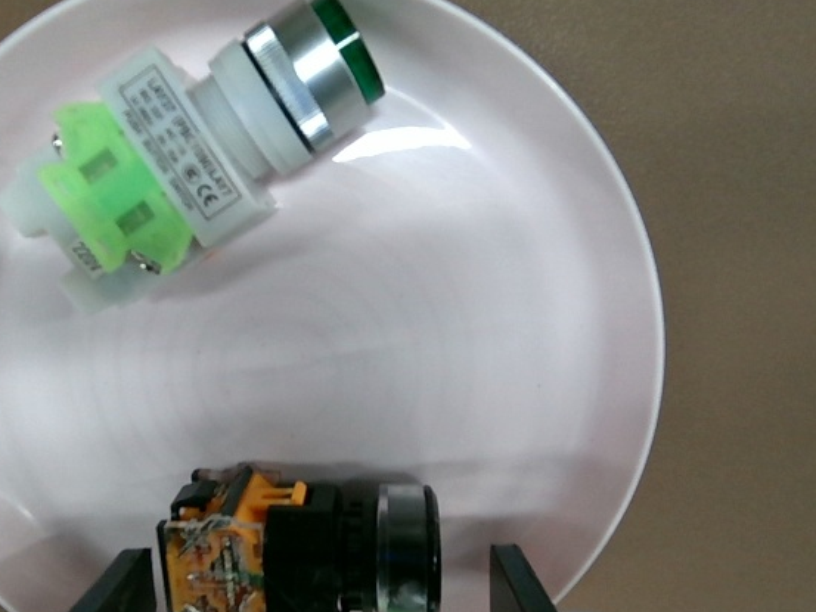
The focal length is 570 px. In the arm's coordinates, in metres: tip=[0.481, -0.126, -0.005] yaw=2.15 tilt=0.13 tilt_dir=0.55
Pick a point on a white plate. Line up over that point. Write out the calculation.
White plate: pixel (438, 317)
Going straight down, the gripper lands at: (321, 556)
Error right in the picture ≈ 0.032 m
Error up in the picture ≈ 0.070 m
Picture right, in the arm's axes = (cos(yaw), sin(yaw)) = (cos(2.15), sin(2.15)) = (-0.547, 0.837)
Picture up, in the arm's axes = (-sin(yaw), cos(yaw)) = (-0.837, -0.547)
Move = error right × picture right + error up × picture up = 0.032 × (-0.547, 0.837) + 0.070 × (-0.837, -0.547) = (-0.076, -0.012) m
Goal = tip + move = (0.481, -0.126) + (-0.076, -0.012) = (0.405, -0.138) m
Distance to move = √((-0.076)² + (-0.012)²) = 0.077 m
Lined up before the move (within 0.02 m)? 0.077 ≥ 0.02, so no
